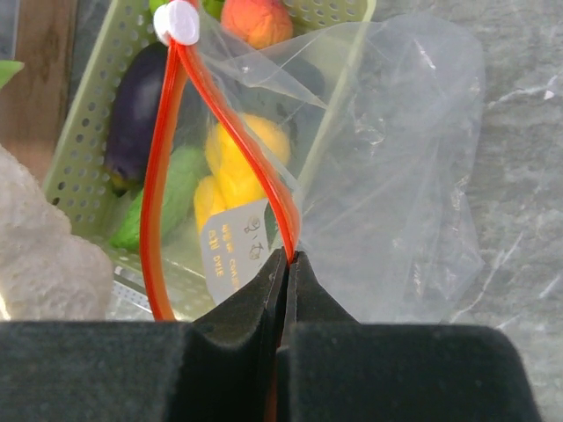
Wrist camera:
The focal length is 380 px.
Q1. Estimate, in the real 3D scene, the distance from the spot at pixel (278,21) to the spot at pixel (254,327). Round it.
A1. That's roughly 31 cm.

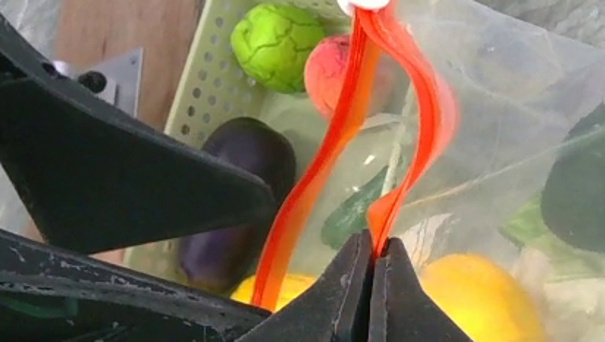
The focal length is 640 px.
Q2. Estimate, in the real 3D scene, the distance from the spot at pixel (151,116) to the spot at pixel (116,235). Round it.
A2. That's roughly 42 cm.

